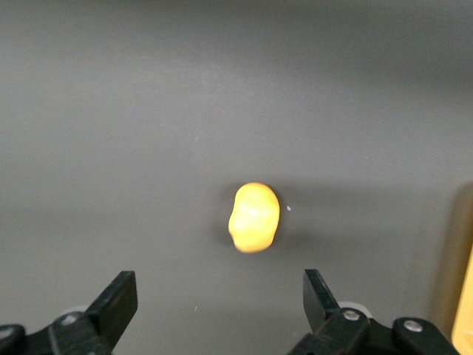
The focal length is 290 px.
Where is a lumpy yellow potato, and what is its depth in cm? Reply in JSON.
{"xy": [253, 221], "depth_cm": 36.9}
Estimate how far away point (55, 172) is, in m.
0.420
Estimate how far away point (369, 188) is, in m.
0.405
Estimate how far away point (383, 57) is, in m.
0.376
